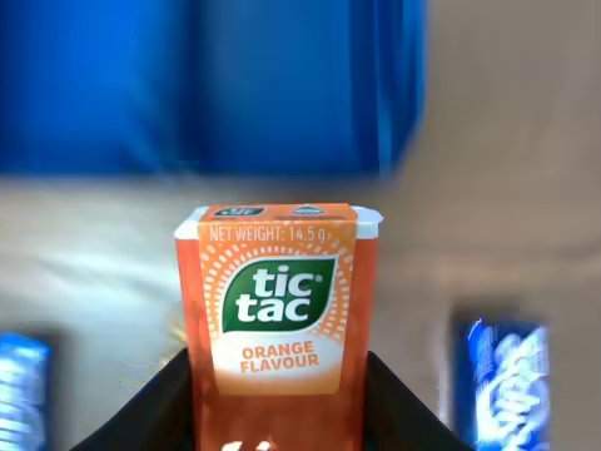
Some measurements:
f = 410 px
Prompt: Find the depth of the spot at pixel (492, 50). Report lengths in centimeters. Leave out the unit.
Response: 23.8

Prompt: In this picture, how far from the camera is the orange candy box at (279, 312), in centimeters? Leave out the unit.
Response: 7.5

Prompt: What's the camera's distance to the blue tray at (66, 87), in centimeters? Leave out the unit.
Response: 19.8

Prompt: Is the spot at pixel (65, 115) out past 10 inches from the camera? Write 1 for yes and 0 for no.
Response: 0

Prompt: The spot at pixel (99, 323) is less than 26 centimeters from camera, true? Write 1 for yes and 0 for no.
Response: 1

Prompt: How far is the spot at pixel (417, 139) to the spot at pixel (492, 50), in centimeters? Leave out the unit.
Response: 6.9

